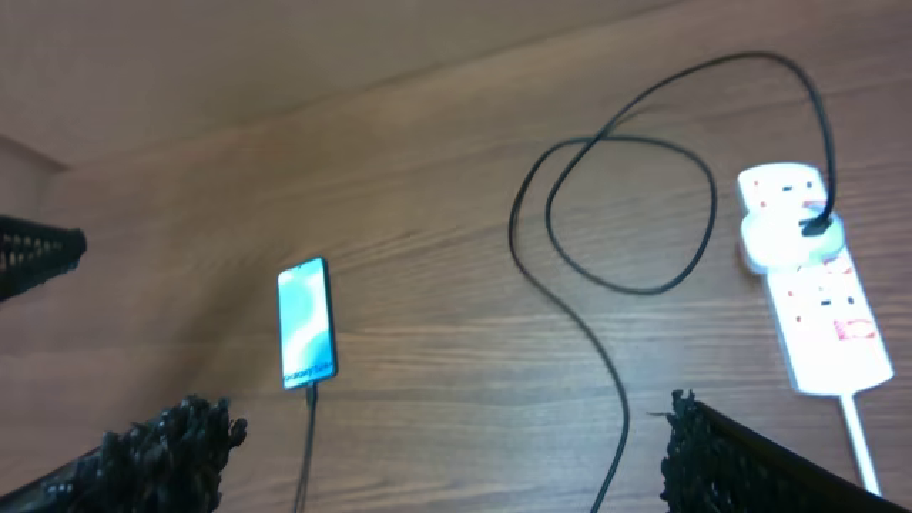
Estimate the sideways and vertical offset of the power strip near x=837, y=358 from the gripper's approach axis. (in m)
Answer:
0.304 m right and 0.155 m down
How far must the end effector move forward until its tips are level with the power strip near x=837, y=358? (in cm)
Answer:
22.7 cm
